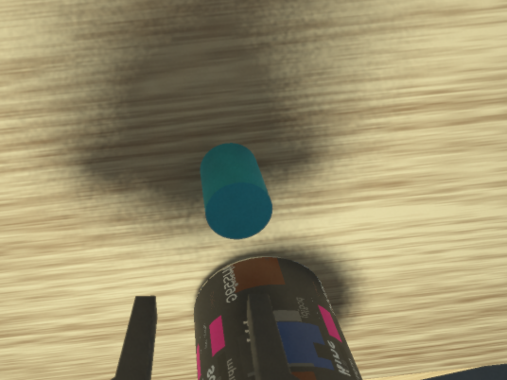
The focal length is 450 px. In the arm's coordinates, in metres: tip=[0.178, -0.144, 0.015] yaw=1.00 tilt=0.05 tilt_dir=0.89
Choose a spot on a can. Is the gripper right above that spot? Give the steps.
Can: pixel (297, 325)
Where the gripper would land: (192, 197)
Gap right in the picture ≈ 0.042 m
Gap up in the picture ≈ -0.036 m
Picture right, in the arm's axes = (cos(yaw), sin(yaw)) = (cos(1.00), sin(1.00)) = (0.540, 0.841)
Picture up, in the arm's axes = (-sin(yaw), cos(yaw)) = (-0.841, 0.540)
Move = gap right × picture right + gap up × picture up = 0.042 × (0.540, 0.841) + (-0.036) × (-0.841, 0.540) = (0.053, 0.016) m
New position = tip + move = (0.178, -0.144) + (0.053, 0.016) = (0.231, -0.128) m
Length of the move = √(0.053² + 0.016²) = 0.055 m
Lined up (within 0.02 m)? 0.055 ≥ 0.02, so no
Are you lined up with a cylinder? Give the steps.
Cylinder: pixel (234, 192)
Where the gripper would land: (192, 197)
Gap right in the picture ≈ 0.015 m
Gap up in the picture ≈ 0.024 m
Picture right, in the arm's axes = (cos(yaw), sin(yaw)) = (cos(1.00), sin(1.00)) = (0.540, 0.841)
Picture up, in the arm's axes = (-sin(yaw), cos(yaw)) = (-0.841, 0.540)
Move = gap right × picture right + gap up × picture up = 0.015 × (0.540, 0.841) + 0.024 × (-0.841, 0.540) = (-0.012, 0.026) m
New position = tip + move = (0.178, -0.144) + (-0.012, 0.026) = (0.166, -0.118) m
Length of the move = √((-0.012)² + 0.026²) = 0.029 m
Lined up (within 0.02 m)? 0.029 ≥ 0.02, so no
